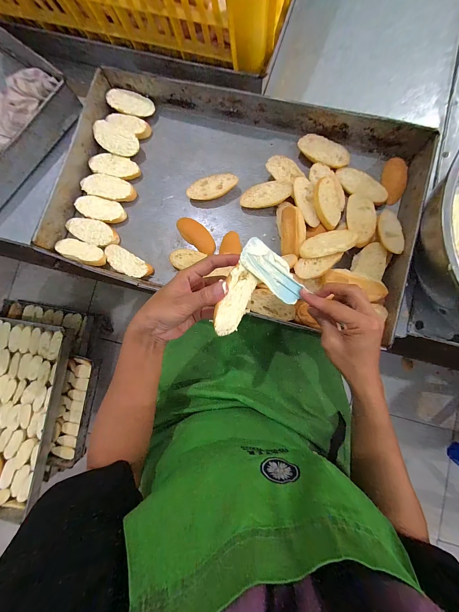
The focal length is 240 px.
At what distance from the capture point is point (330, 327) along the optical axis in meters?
0.28

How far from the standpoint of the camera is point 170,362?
0.44 meters

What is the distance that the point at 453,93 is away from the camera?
1.468 ft

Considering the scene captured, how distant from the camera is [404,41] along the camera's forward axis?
47.5 cm

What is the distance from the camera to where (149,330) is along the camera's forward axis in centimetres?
27.2

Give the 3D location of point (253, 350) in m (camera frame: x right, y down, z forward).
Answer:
(0.046, 0.086, 0.460)

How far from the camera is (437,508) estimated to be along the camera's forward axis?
2.925 ft

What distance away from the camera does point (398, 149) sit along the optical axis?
0.42 m

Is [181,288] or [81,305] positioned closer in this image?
[181,288]

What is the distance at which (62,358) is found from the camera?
0.81 metres

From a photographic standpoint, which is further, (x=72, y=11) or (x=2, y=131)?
(x=2, y=131)

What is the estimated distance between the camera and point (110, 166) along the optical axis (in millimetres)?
458

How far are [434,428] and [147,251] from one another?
1.23 meters

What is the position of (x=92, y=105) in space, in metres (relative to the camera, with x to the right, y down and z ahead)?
(-0.251, -0.366, 0.436)

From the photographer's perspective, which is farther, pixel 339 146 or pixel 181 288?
pixel 339 146

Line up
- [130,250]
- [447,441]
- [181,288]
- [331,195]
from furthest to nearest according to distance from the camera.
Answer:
1. [447,441]
2. [130,250]
3. [331,195]
4. [181,288]

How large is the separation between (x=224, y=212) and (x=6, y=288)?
1.29 meters

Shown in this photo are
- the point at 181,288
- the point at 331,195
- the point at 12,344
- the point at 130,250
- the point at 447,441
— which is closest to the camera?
the point at 181,288

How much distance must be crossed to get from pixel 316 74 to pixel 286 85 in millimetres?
65

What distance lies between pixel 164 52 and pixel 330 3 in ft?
1.20

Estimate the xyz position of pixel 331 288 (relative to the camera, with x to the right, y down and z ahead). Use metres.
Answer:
(0.122, -0.021, 0.285)

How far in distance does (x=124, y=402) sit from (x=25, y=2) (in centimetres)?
71.3

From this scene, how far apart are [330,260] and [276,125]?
0.950 feet
